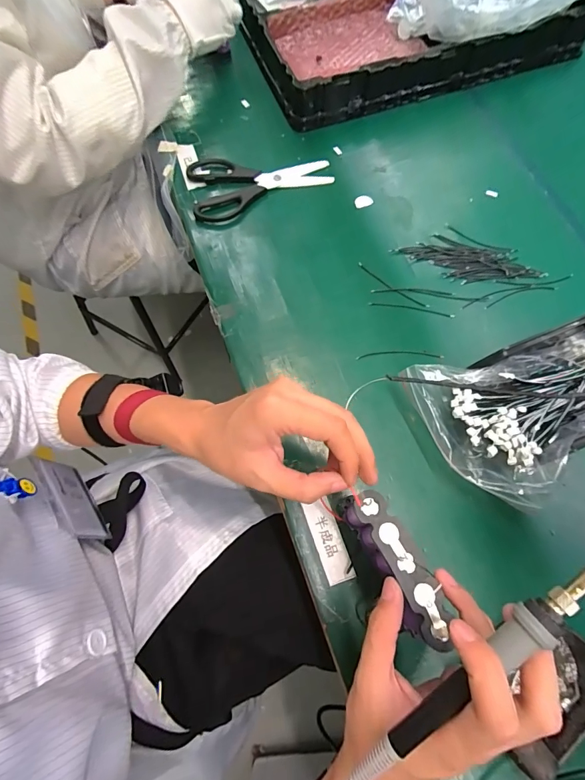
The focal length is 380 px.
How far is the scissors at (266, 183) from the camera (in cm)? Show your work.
Opposite edges: (187, 179), (335, 179)
Physical span across the view ≈ 19.6 cm
Span in the image = 335 - 187 = 148 px
Depth = focal length · physical span / span in the image = 380 · 19.6 / 148 = 50.3 cm
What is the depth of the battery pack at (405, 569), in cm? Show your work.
Opposite edges: (359, 494), (447, 652)
Physical span across the view ≈ 14.0 cm
Span in the image = √((447 - 359)² + (652 - 494)²) = 181 px
Depth = focal length · physical span / span in the image = 380 · 14.0 / 181 = 29.4 cm
